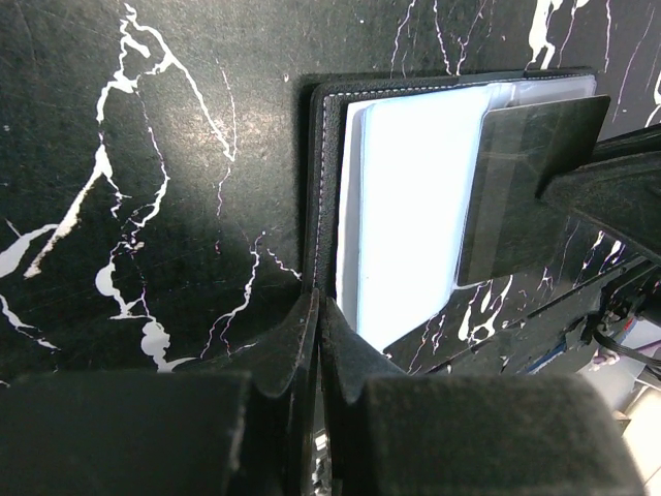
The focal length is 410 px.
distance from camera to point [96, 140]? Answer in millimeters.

Roughly 92 millimeters.

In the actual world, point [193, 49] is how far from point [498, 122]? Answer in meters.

Just about 0.113 meters.

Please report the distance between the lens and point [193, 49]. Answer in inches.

I'd say 3.7 inches.

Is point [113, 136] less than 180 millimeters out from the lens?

yes

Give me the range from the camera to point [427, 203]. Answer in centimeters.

It's 15.3 centimeters away.

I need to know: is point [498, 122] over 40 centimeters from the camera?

no

